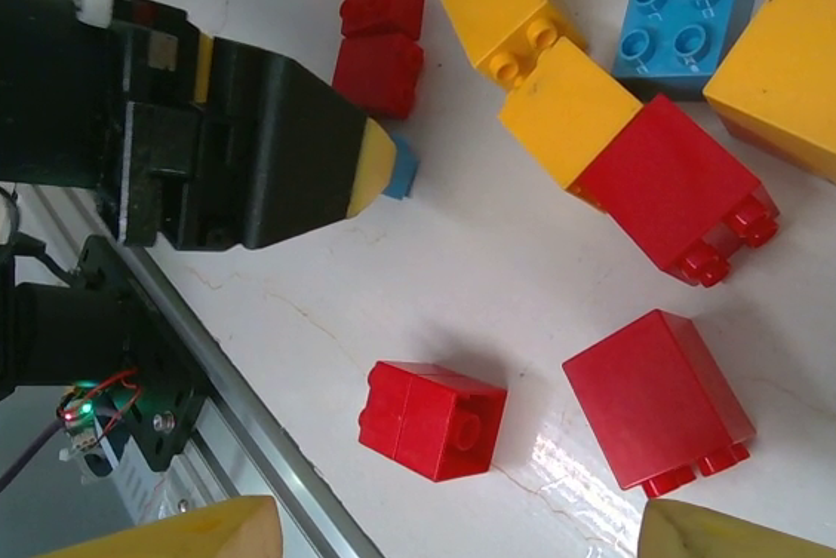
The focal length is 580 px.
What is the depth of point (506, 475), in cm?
21.1
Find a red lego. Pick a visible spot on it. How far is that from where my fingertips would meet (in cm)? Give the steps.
Where the fingertips would meet: pixel (460, 526), depth ≈ 9.4 cm
Red lego: pixel (664, 413), depth ≈ 14.8 cm
Ahead = object depth − fingertip depth = 14.8 − 9.4 = 5.4 cm
Right of the fingertips ≈ 5.3 cm
Down from the fingertips ≈ -0.9 cm
Straight-line distance = √(ahead² + right² + down²) = √(5.4² + 5.3² + (-0.9)²) = 7.6 cm
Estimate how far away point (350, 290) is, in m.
0.270
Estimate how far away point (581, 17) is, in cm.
20.9
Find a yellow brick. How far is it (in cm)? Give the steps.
Position in the image: (568, 109)
Edge pixels: (528, 150), (602, 70)
Span in pixels = √((602 − 528)² + (150 − 70)²) = 109 px
Actual span ≈ 3.1 cm
Depth = focal length × actual span / span in pixels = 580 × 3.1 / 109 = 16.5 cm
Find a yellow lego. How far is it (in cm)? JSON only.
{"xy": [821, 80], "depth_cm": 13.4}
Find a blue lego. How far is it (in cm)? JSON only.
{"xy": [689, 6], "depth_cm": 16.6}
